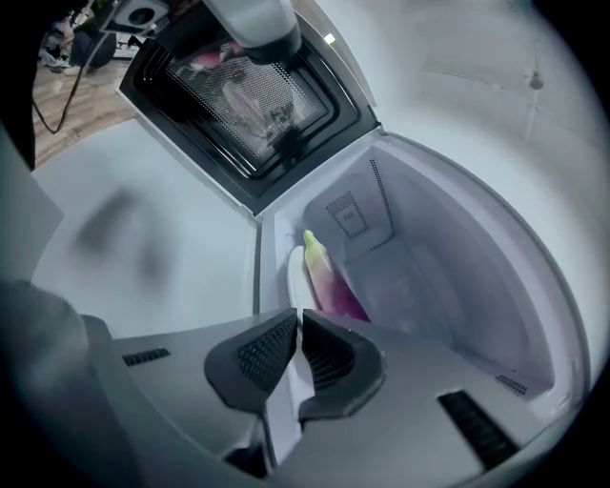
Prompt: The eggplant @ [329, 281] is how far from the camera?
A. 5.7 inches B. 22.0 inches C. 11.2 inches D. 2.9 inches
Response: A.

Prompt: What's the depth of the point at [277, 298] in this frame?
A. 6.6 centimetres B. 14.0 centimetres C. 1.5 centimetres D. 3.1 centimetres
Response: B.

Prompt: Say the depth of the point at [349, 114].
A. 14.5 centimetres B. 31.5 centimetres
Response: A.

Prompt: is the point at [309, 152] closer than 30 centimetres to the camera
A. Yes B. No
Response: A.

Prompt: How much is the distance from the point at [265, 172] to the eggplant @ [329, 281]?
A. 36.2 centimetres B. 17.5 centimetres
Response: B.

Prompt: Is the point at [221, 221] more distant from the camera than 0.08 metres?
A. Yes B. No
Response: A.

